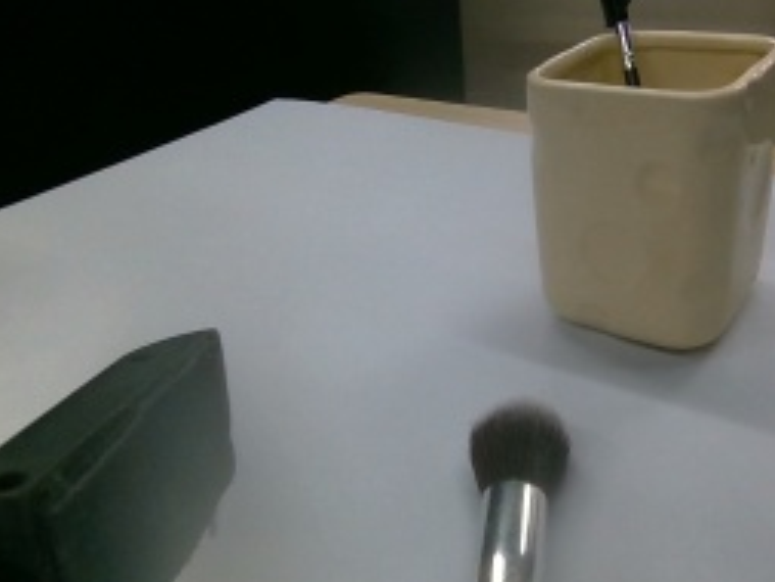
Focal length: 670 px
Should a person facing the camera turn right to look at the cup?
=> No
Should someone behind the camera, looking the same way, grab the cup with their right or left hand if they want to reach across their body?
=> Left
